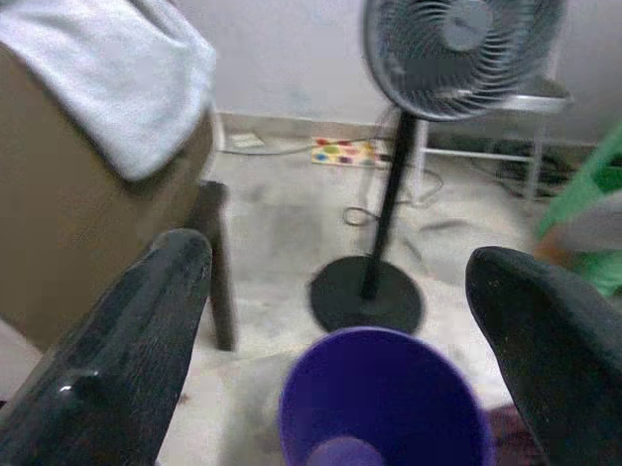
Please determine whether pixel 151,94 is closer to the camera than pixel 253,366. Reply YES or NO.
YES
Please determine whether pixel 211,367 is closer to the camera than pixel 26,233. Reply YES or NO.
NO
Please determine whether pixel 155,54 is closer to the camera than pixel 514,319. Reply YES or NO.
NO
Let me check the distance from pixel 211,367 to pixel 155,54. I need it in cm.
70.3 cm
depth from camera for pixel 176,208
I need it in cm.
38.7 cm
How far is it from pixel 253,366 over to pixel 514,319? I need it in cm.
84.7 cm
